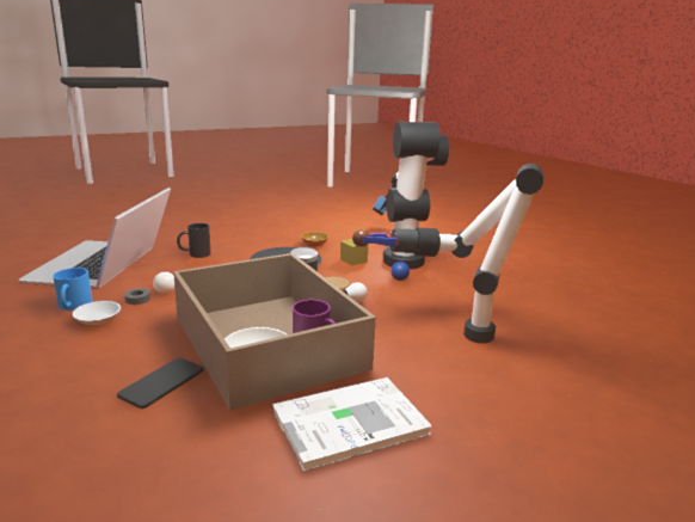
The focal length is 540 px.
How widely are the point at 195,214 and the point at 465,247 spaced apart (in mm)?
1208

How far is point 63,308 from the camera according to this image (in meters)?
1.30

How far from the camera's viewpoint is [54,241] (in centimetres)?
175.3

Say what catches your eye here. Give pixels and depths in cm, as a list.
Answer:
- laptop [120, 251]: 145.6 cm
- block [352, 252]: 162.7 cm
- phone [159, 382]: 101.6 cm
- bowl [97, 312]: 128.1 cm

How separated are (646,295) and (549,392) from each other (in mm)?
654

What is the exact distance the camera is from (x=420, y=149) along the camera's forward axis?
1485 mm

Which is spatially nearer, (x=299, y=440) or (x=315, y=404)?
(x=299, y=440)

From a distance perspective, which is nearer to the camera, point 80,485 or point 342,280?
point 80,485

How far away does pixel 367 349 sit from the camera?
3.521 feet

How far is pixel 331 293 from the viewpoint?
3.917ft

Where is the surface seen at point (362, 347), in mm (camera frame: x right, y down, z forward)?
(29, 170, 1065)

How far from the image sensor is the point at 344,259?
1667 mm

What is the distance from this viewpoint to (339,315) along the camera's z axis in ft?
3.85

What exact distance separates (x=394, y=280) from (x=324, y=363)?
565 millimetres

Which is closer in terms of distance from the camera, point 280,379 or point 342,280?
point 280,379

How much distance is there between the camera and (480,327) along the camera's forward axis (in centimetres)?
121.2

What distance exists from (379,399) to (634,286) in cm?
99.0

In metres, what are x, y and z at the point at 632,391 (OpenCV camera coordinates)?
(0.558, 0.255, 1.060)
